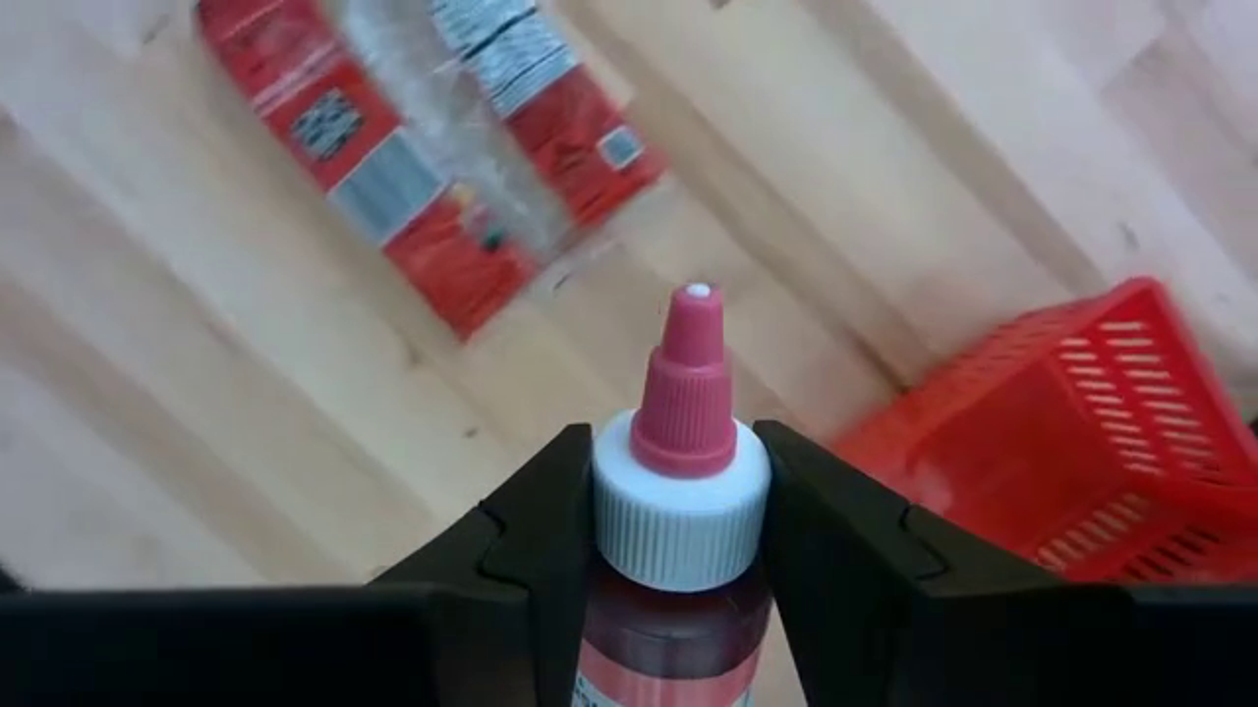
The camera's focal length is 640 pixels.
(1) For the red nozzle, the stationary target, which direction must the red basket at (1068, 440) be moved horizontally in the image?
1: right
2: left
Solution: 2
(2) left or right: which way does the small red-capped squeeze bottle go to reach the red basket at (1068, 440)?
1: right
2: left
Solution: 1
(3) Starting from the small red-capped squeeze bottle, which way in the image do you go to reach the red nozzle: up or down?
1: down
2: up
Solution: 2
(4) Is the width of the red nozzle larger than 2.7cm?
1: Yes
2: No
Solution: 2
(5) Does sliding the red basket at (1068, 440) across to the small red-capped squeeze bottle bring it closer to the camera or take it farther from the camera?
1: farther
2: closer
Solution: 2
(6) hey, quick one: if someone slid the red basket at (1068, 440) over to the red nozzle, would it be getting closer to the camera or farther from it?
1: closer
2: farther
Solution: 1
